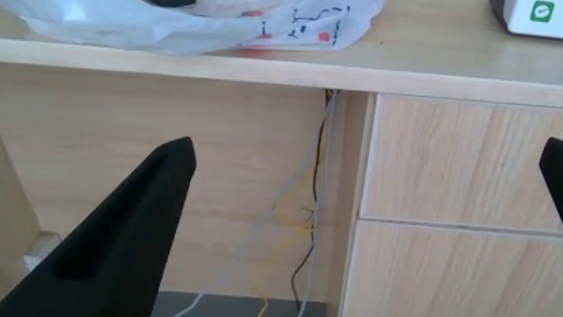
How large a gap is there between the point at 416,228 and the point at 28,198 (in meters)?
1.03

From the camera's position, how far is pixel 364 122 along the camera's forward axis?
0.36 metres

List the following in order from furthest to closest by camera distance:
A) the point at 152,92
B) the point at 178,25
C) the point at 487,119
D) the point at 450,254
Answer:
the point at 152,92
the point at 450,254
the point at 487,119
the point at 178,25

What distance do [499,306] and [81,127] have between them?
87.6cm

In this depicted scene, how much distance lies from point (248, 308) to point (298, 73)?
39.47 inches

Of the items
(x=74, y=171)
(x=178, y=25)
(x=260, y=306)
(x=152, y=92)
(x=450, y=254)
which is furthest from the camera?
(x=260, y=306)

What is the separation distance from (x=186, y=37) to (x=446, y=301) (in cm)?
38.4

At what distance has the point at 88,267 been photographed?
89 mm

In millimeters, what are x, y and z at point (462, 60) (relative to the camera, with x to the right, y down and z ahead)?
(142, -77, 342)

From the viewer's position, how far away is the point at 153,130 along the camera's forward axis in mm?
971

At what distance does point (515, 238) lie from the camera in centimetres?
40.6

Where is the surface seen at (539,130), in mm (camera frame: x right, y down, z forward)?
(203, -22, 333)

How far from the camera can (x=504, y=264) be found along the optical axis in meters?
0.43

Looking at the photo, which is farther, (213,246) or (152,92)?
(213,246)

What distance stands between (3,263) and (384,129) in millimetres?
1058

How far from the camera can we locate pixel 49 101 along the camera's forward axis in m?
0.97

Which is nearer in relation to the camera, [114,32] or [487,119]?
[114,32]

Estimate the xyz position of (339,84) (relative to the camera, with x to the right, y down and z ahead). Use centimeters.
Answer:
(4.3, -5.5, 33.2)

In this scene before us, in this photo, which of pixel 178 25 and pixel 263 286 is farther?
pixel 263 286

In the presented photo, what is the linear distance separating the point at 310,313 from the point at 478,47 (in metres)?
0.97

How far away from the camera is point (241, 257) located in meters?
1.18

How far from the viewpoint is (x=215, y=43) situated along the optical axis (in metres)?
0.29

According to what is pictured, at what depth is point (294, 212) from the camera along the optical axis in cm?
104.8
